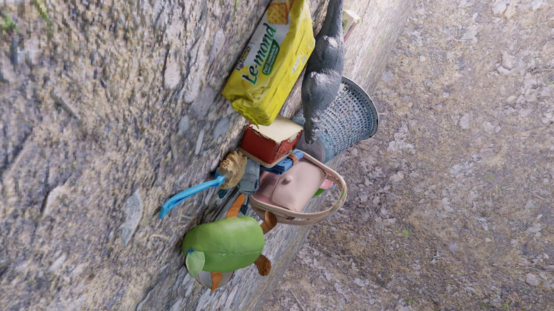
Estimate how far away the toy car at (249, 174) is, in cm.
88.6
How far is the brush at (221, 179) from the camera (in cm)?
73.4
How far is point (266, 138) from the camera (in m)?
0.839
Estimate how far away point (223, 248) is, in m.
0.810
